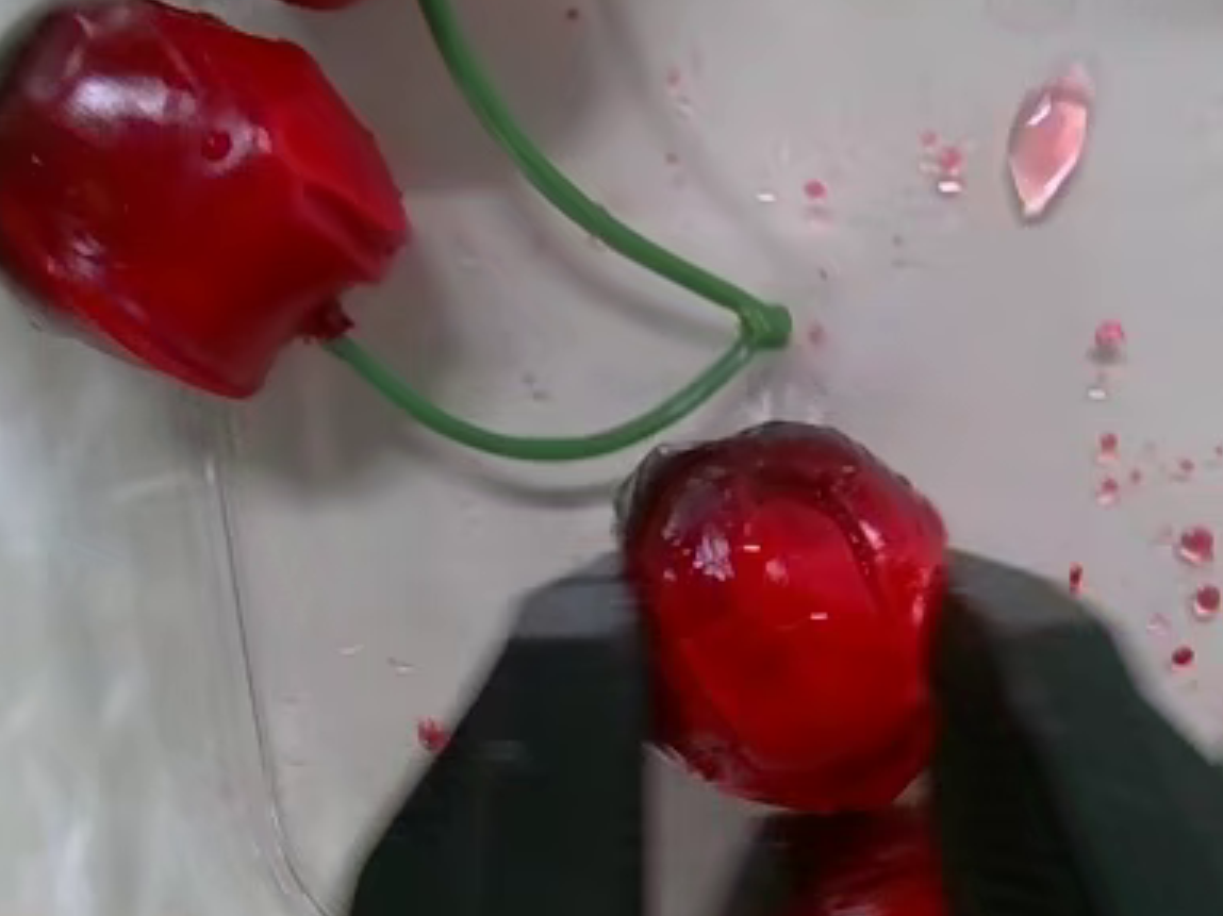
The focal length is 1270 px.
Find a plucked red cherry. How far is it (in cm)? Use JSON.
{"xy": [167, 180], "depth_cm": 9.6}
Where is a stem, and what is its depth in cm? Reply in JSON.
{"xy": [544, 451], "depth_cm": 11.7}
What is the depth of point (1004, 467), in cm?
11.5
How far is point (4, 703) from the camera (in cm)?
12.4
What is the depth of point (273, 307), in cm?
10.3
